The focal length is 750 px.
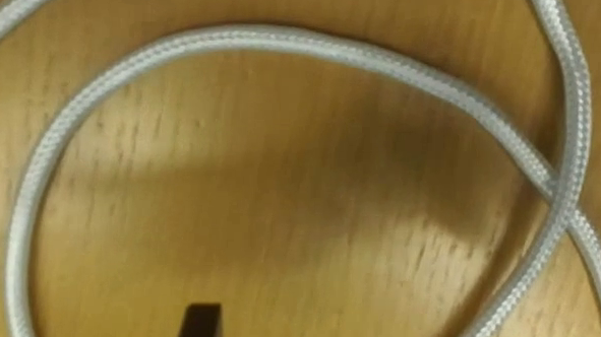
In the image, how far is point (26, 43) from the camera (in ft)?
0.622

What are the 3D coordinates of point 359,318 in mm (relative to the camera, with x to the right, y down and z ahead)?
(17, 43, 211)

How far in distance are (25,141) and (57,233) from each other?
0.026 meters

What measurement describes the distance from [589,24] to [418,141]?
0.172ft

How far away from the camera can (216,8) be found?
191 millimetres

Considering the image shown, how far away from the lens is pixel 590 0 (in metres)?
0.197

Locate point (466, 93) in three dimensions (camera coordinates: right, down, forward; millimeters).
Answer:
(43, -19, 196)

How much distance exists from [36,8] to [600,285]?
0.169m

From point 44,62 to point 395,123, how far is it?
3.61 inches

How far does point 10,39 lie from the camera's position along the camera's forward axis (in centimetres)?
18.9

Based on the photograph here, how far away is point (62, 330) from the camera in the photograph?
20.6 centimetres

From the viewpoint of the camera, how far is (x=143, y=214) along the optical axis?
200 millimetres

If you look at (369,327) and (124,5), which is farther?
(369,327)

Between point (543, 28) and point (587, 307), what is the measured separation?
0.081m

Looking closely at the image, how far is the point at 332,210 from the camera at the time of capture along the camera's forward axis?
0.204 meters

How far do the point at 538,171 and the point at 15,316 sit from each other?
0.486 ft

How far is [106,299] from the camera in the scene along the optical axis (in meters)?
0.205

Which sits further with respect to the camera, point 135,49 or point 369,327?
point 369,327

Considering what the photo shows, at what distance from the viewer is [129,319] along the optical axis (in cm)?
20.7

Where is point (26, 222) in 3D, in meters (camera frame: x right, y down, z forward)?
(-0.073, 0.015, 0.196)
